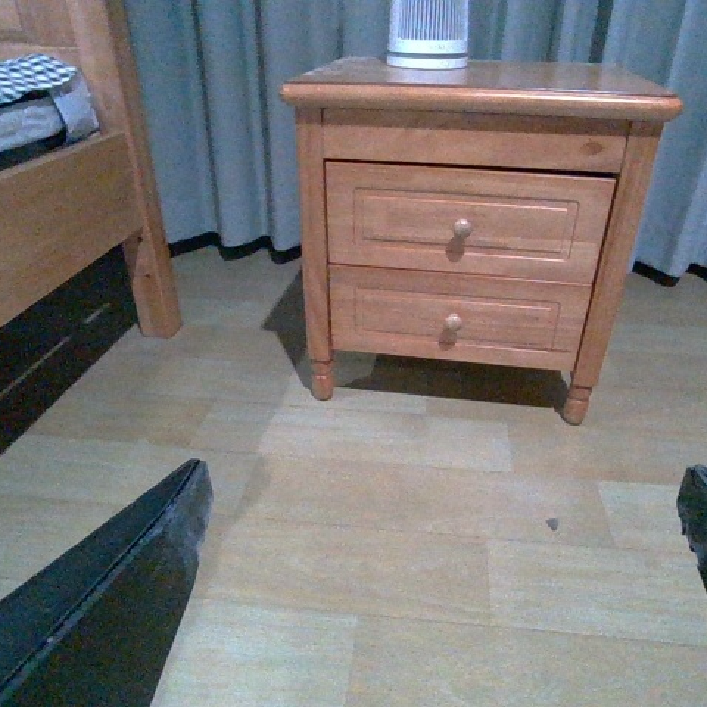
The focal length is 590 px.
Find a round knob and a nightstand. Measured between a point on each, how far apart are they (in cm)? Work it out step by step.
Round knob: pixel (464, 227), depth ≈ 76.6 cm
Nightstand: pixel (473, 195), depth ≈ 75.0 cm
Gap in the image plane ≈ 3.9 cm
Depth gap = 76.6 - 75.0 = 1.6 cm
Total distance = √(gap in the image plane² + depth gap²) = √(3.9² + 1.6²) = 4.2 cm
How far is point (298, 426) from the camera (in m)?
0.929
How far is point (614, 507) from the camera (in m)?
0.787
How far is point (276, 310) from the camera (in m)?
1.263
